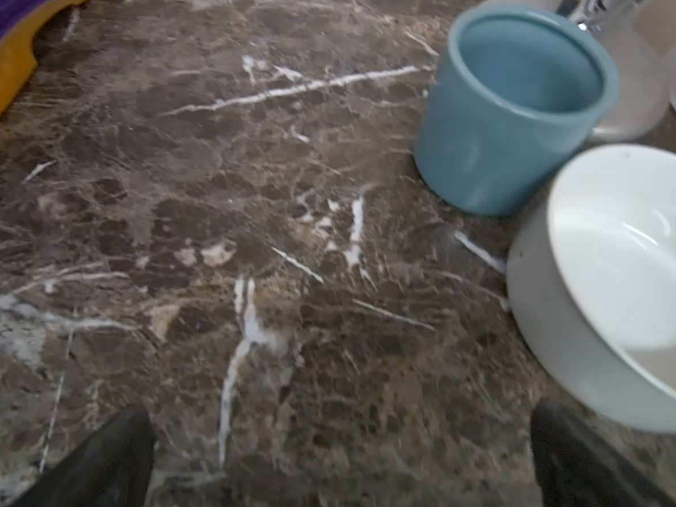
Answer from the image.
### the grey-blue cup, width
1: 15.7 cm
2: 10.3 cm
3: 24.0 cm
4: 6.8 cm
4

### Give me the range from the camera to the grey-blue cup.
1: 2.2 cm
2: 20.7 cm
3: 9.8 cm
4: 4.6 cm
2

